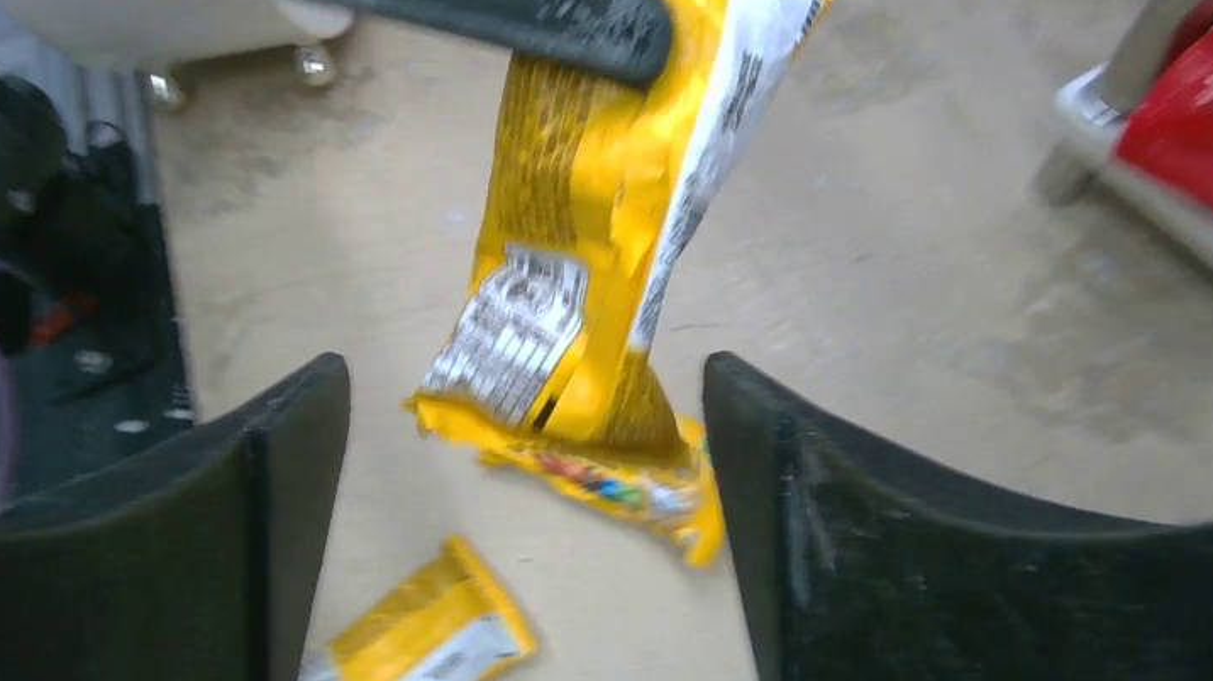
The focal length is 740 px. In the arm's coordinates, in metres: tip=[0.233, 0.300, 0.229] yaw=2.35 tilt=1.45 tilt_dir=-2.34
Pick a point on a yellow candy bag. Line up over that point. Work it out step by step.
Yellow candy bag: pixel (542, 392)
Going straight down, the gripper lands at: (525, 364)
Offset right in the picture ≈ 0.003 m
Offset up in the picture ≈ -0.006 m
Picture right, in the arm's axes = (cos(yaw), sin(yaw)) = (cos(2.35), sin(2.35)) = (-0.703, 0.711)
Picture up, in the arm's axes = (-sin(yaw), cos(yaw)) = (-0.711, -0.703)
Move = offset right × picture right + offset up × picture up = 0.003 × (-0.703, 0.711) + (-0.006) × (-0.711, -0.703) = (0.002, 0.006) m
Goal = tip + move = (0.233, 0.300) + (0.002, 0.006) = (0.235, 0.306) m
Distance to move = √(0.002² + 0.006²) = 0.006 m
Lined up already (within 0.02 m)? 0.006 < 0.02, so yes
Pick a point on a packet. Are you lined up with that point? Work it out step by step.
Packet: pixel (443, 634)
Going straight down, the gripper lands at: (525, 364)
Offset right in the picture ≈ -0.078 m
Offset up in the picture ≈ -0.027 m
Picture right, in the arm's axes = (cos(yaw), sin(yaw)) = (cos(2.35), sin(2.35)) = (-0.703, 0.711)
Picture up, in the arm's axes = (-sin(yaw), cos(yaw)) = (-0.711, -0.703)
Move = offset right × picture right + offset up × picture up = -0.078 × (-0.703, 0.711) + (-0.027) × (-0.711, -0.703) = (0.074, -0.036) m
Goal = tip + move = (0.233, 0.300) + (0.074, -0.036) = (0.307, 0.264) m
Distance to move = √(0.074² + (-0.036)²) = 0.082 m
Lined up (within 0.02 m)? 0.082 ≥ 0.02, so no
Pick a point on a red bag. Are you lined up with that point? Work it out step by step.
Red bag: pixel (1181, 134)
Going straight down, the gripper lands at: (525, 364)
Offset right in the picture ≈ 0.225 m
Offset up in the picture ≈ 0.126 m
Picture right, in the arm's axes = (cos(yaw), sin(yaw)) = (cos(2.35), sin(2.35)) = (-0.703, 0.711)
Picture up, in the arm's axes = (-sin(yaw), cos(yaw)) = (-0.711, -0.703)
Move = offset right × picture right + offset up × picture up = 0.225 × (-0.703, 0.711) + 0.126 × (-0.711, -0.703) = (-0.248, 0.071) m
Goal = tip + move = (0.233, 0.300) + (-0.248, 0.071) = (-0.015, 0.371) m
Distance to move = √((-0.248)² + 0.071²) = 0.258 m
Lined up (within 0.02 m)? 0.258 ≥ 0.02, so no
